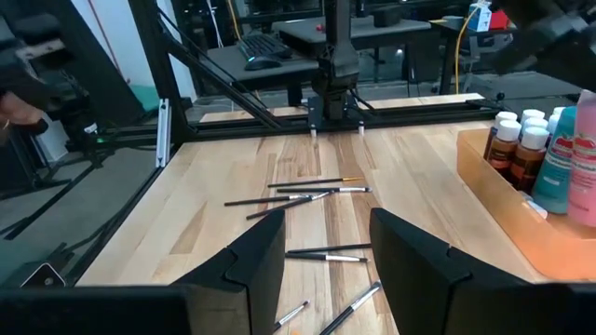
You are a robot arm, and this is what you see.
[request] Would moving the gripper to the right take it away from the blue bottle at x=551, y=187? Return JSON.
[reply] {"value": false}
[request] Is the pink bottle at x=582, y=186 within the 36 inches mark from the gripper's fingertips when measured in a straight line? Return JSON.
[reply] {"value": true}
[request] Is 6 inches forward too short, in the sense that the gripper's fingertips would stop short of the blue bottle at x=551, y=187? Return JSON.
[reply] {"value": true}
